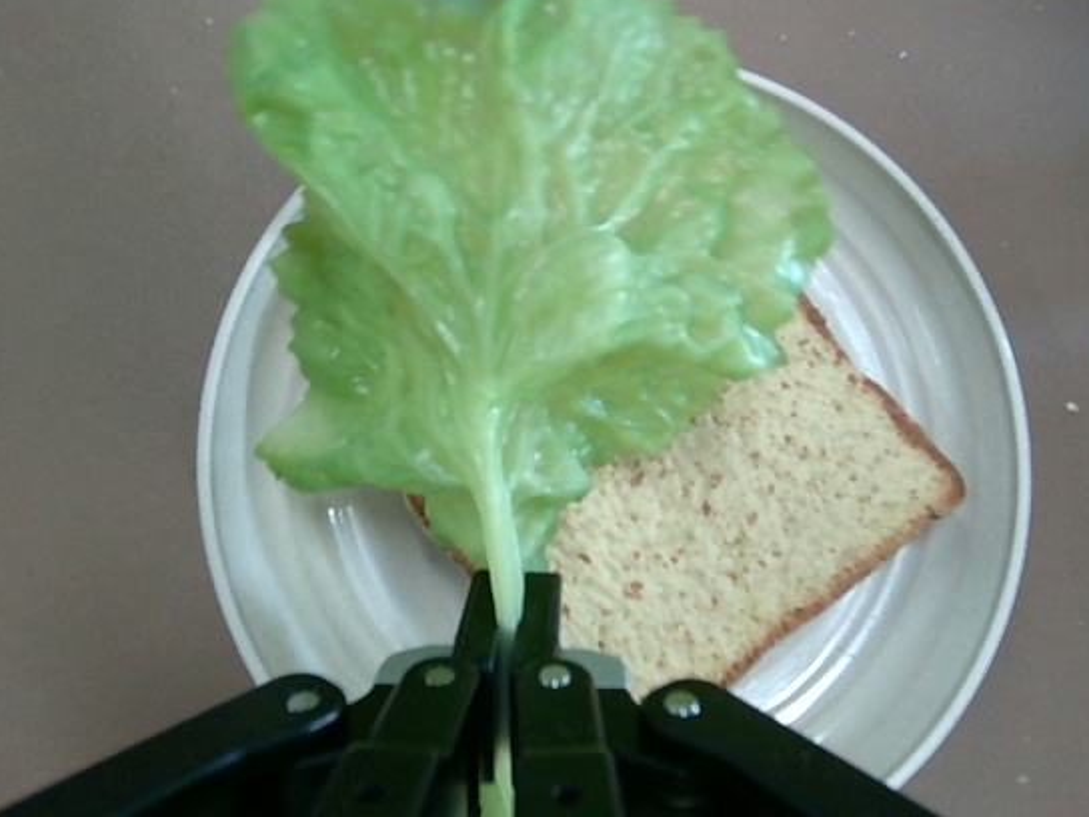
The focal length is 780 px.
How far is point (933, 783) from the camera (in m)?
0.197
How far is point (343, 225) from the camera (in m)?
0.127
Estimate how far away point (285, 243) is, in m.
0.149
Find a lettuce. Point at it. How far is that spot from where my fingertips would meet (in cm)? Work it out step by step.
Where the fingertips would meet: pixel (520, 621), depth ≈ 16.4 cm
Lettuce: pixel (527, 237), depth ≈ 13.3 cm
Forward = object depth - fingertip depth = 13.3 - 16.4 = -3.1 cm
Right of the fingertips ≈ 0.3 cm
Down from the fingertips ≈ -7.7 cm
Distance = √(forward² + right² + down²) = √((-3.1)² + 0.3² + (-7.7)²) = 8.3 cm
